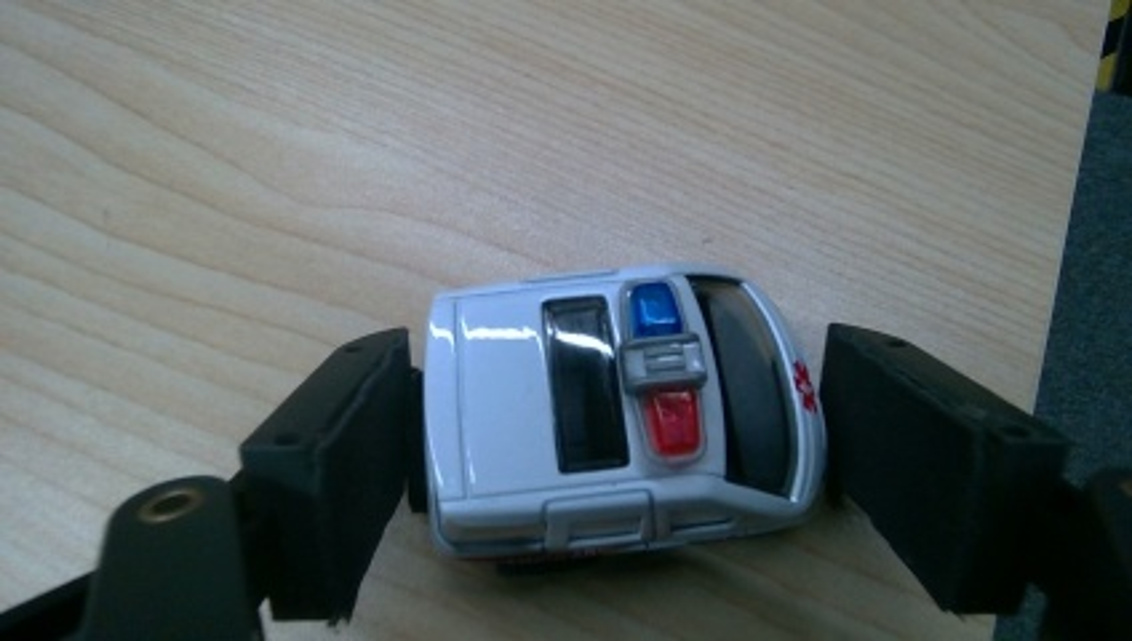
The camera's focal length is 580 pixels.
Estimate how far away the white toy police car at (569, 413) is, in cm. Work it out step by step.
True span ≈ 5.1 cm
Edge pixels: (425, 425), (816, 395)
Span in pixels = √((816 - 425)² + (425 - 395)²) = 392 px
Distance = focal length · true span / span in pixels = 580 · 5.1 / 392 = 7.5 cm
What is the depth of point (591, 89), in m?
0.131
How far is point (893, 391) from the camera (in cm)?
7.2
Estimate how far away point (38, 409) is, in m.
0.106
